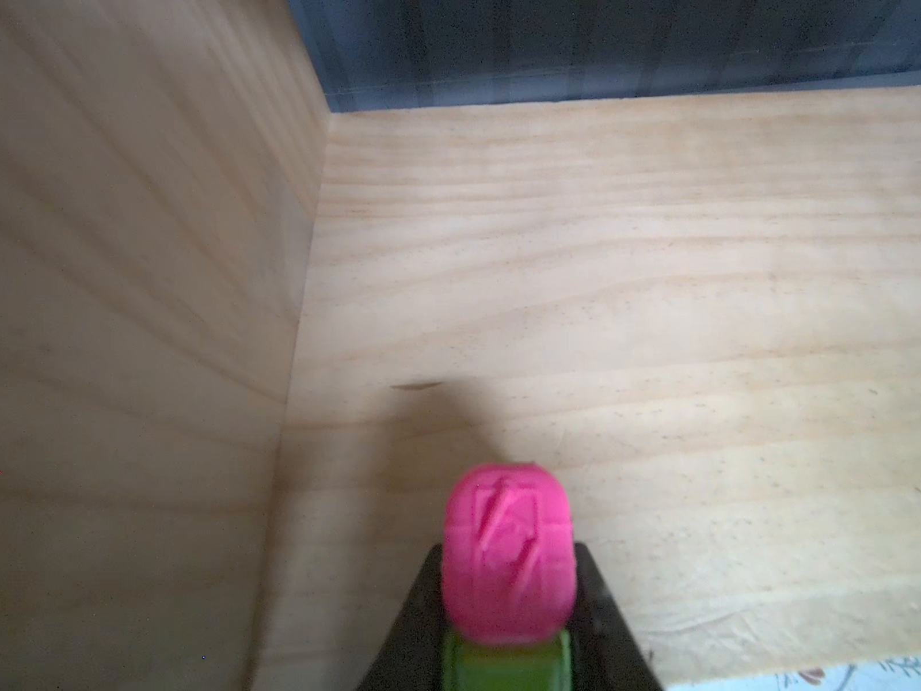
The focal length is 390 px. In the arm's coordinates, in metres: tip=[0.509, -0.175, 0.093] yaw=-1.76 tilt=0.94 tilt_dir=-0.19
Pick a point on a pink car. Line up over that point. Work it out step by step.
Pink car: pixel (506, 539)
Spot straight below the gripper: (502, 570)
Error right in the picture: about 0.000 m
Error up in the picture: about 0.005 m
Picture right, in the arm's axes = (cos(yaw), sin(yaw)) = (cos(-1.76), sin(-1.76)) = (-0.188, -0.982)
Picture up, in the arm's axes = (-sin(yaw), cos(yaw)) = (0.982, -0.188)
Move = error right * picture right + error up * picture up = 0.000 * (-0.188, -0.982) + 0.005 * (0.982, -0.188) = (0.005, -0.001) m
Goal = tip + move = (0.509, -0.175) + (0.005, -0.001) = (0.514, -0.176) m
Distance to move = sqrt(0.005^2 + (-0.001)^2) = 0.005 m
Lined up to begin with (within 0.02 m)? 0.005 < 0.02, so yes
